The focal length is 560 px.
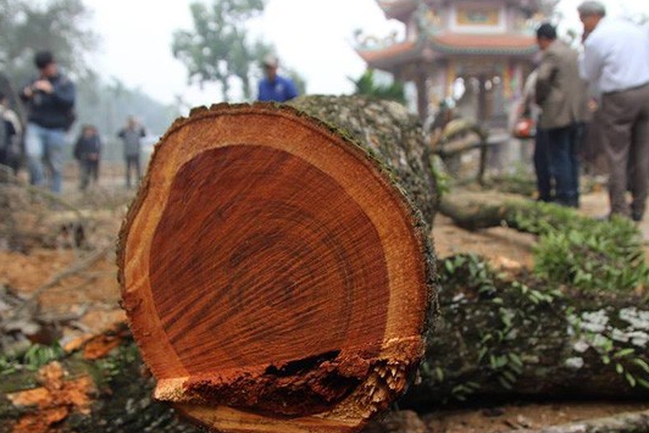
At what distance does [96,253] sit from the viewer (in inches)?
139

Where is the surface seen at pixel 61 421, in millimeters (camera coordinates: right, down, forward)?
(-698, 544, 1515)

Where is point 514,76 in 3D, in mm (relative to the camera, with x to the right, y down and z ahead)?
(6409, -4739, 18769)

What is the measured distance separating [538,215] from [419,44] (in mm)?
15534

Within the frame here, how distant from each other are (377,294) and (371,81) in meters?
7.36

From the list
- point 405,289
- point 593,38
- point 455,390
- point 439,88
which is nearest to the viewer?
point 405,289

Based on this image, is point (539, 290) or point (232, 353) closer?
point (232, 353)

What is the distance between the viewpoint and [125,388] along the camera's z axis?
1.60 metres

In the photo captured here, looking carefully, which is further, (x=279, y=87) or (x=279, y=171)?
(x=279, y=87)

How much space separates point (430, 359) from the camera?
5.89 feet

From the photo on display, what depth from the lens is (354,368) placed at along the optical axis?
1031 mm

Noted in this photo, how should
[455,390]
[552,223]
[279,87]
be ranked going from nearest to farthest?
1. [455,390]
2. [552,223]
3. [279,87]

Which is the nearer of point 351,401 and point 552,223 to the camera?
point 351,401

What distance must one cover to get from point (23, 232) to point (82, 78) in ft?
93.0

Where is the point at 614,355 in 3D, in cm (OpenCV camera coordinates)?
(90, 43, 171)

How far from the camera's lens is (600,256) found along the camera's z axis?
259 cm

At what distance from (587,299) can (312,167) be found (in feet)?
4.24

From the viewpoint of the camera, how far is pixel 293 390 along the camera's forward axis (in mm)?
1077

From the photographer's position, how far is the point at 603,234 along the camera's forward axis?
3.00 m

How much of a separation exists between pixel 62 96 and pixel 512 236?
469 cm

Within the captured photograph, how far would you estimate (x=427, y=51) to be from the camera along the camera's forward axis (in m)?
18.0

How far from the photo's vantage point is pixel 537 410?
71.0 inches

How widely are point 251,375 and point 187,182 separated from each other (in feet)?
1.36
